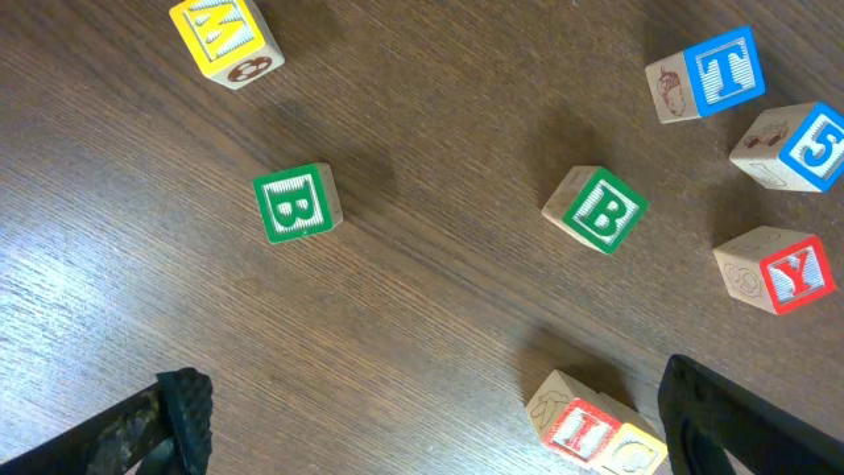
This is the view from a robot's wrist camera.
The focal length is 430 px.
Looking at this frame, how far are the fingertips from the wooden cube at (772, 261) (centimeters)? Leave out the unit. 19.7
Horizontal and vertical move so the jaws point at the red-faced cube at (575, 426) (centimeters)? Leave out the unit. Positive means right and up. [+7.7, -10.4]
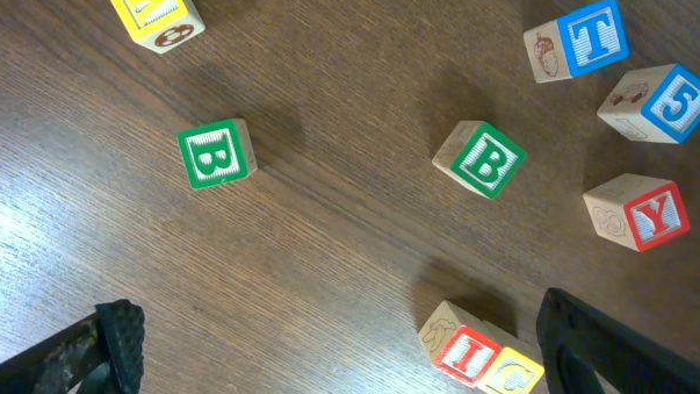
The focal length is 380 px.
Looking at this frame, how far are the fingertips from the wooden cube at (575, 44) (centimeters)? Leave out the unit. 18.3
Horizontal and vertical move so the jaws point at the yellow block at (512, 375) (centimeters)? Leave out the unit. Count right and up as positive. [+10.5, -11.9]
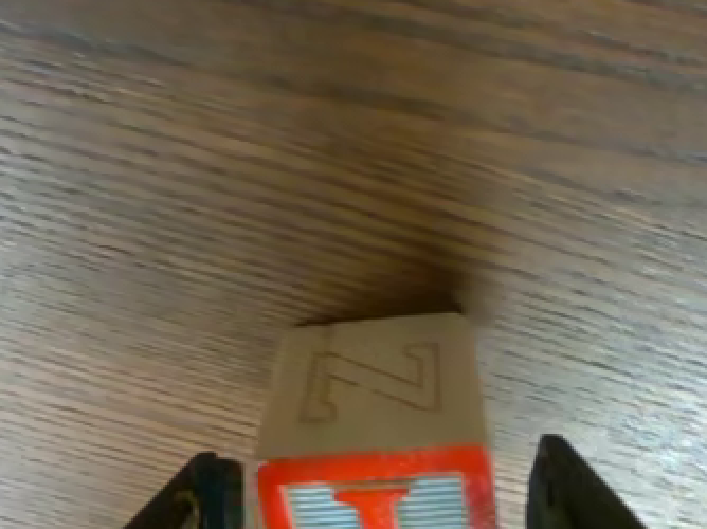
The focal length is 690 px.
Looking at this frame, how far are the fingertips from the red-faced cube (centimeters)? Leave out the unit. 1.4
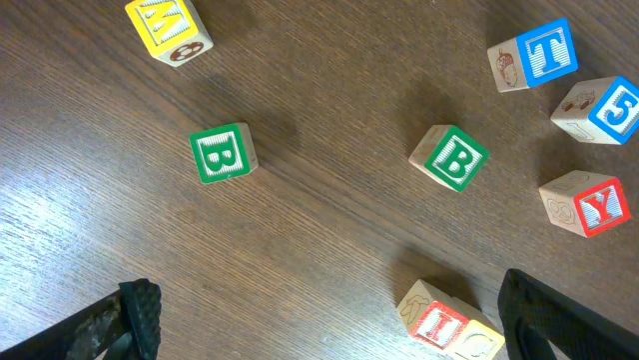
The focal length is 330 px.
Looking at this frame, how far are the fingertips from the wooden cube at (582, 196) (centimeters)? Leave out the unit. 19.6
